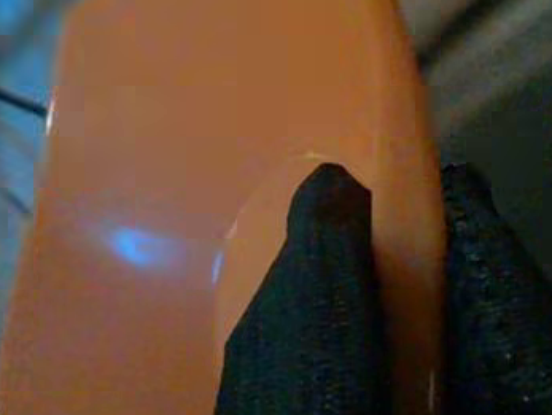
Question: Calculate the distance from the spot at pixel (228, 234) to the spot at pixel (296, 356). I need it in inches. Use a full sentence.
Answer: The distance separating the spot at pixel (228, 234) and the spot at pixel (296, 356) is roughly 4.8 in.

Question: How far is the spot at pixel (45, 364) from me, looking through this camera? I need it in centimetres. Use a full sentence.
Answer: In this image, the depth of the spot at pixel (45, 364) is roughly 20.3 cm.

